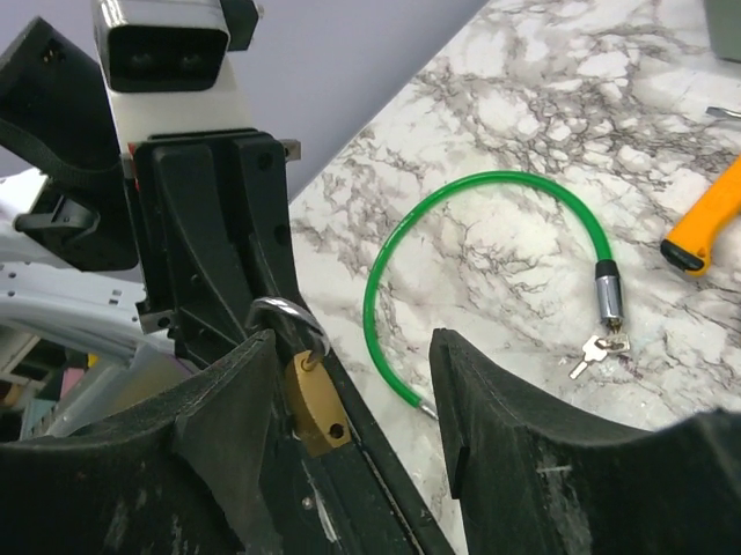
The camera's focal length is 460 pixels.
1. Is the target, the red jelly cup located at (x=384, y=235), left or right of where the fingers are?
not in frame
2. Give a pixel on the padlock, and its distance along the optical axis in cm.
(x=315, y=399), 16.5 centimetres
